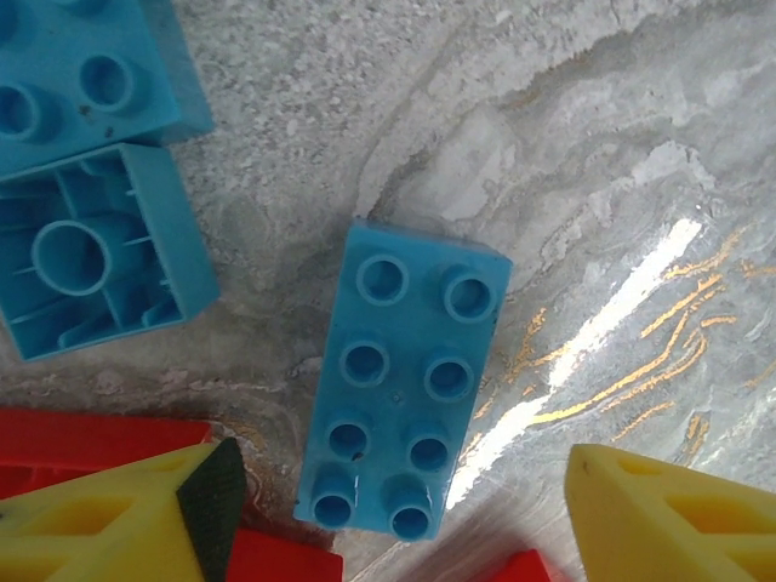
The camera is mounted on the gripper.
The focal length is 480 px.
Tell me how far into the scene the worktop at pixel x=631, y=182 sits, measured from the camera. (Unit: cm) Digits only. 10.5
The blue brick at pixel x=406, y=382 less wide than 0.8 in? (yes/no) No.
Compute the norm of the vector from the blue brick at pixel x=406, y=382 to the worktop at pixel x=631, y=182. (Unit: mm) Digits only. 67
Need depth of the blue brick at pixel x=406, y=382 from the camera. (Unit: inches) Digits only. 3.6
